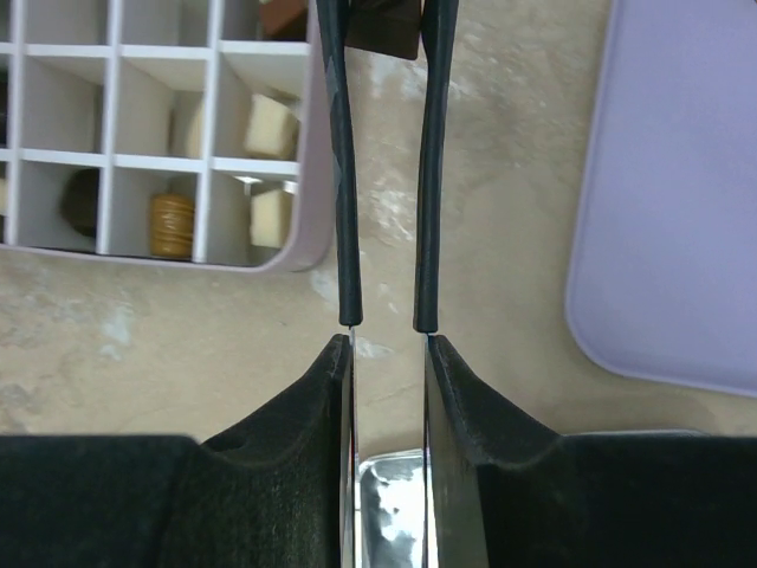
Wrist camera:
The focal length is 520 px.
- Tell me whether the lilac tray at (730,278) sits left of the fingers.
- no
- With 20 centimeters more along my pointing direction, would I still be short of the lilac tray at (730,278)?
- no
